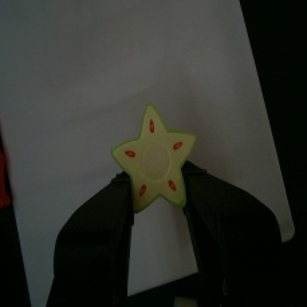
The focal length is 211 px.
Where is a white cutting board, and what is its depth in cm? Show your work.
Location: (114, 44)
Edges: (4, 136), (259, 88)
Size in pixels = √((259 - 4)² + (136 - 88)²) = 259 px
Physical size ≈ 27.6 cm
Depth = focal length × physical size / size in pixels = 211 × 27.6 / 259 = 22.5 cm
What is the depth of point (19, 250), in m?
0.228
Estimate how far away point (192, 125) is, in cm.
21.4
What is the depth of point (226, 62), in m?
0.213
